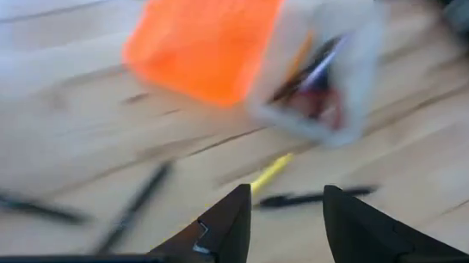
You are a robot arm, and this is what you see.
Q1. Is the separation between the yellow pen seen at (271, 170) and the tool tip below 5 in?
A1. nope

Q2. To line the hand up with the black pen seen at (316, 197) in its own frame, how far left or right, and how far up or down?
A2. right 1.9 in / down 3.9 in

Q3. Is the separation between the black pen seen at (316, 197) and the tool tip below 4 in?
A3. nope

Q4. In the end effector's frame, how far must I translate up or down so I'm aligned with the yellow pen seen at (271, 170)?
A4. down 2.8 in

